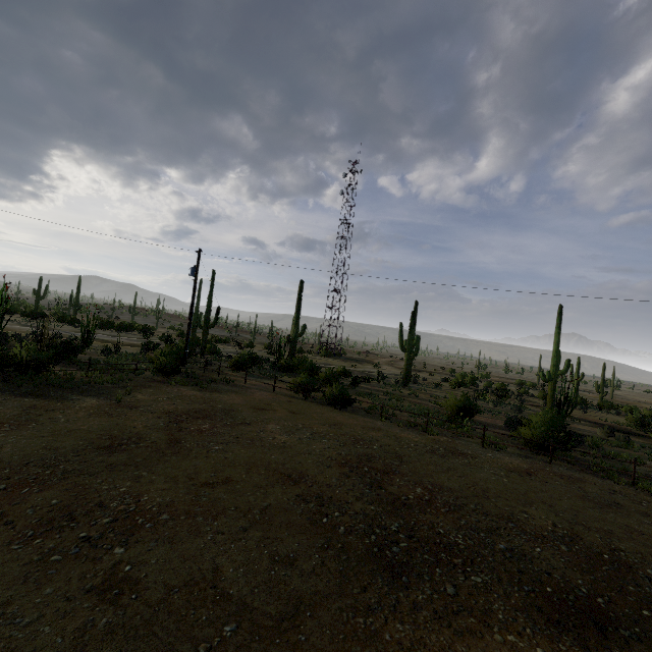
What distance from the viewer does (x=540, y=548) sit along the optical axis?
6719mm

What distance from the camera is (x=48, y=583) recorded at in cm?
442

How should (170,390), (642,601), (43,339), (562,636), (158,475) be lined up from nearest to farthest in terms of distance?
(562,636)
(642,601)
(158,475)
(170,390)
(43,339)

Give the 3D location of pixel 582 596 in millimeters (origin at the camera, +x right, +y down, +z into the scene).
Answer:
(4307, 4547, 5480)

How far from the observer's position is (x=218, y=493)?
286 inches

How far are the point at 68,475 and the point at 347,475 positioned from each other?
6.65 m

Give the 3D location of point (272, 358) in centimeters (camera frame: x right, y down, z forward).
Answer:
(-835, 501, 5091)

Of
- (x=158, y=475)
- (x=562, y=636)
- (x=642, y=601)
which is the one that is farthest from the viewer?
(x=158, y=475)

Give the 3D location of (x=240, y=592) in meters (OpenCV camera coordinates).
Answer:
(-1.21, 3.78, 4.63)

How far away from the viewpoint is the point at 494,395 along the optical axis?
4206 cm

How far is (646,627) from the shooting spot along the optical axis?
5035 millimetres

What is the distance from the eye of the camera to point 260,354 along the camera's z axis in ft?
174

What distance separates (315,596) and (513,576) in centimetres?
365

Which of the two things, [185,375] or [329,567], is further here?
[185,375]

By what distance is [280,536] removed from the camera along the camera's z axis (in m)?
6.03

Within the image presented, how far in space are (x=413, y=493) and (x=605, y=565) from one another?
3.85m

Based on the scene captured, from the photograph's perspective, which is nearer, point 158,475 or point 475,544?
point 475,544

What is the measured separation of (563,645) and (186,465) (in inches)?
317

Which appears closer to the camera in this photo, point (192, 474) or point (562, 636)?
point (562, 636)

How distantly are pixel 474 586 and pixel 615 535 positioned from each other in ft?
16.5

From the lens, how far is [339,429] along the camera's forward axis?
14.3m

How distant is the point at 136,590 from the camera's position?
4469 mm

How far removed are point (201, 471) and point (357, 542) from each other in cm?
434
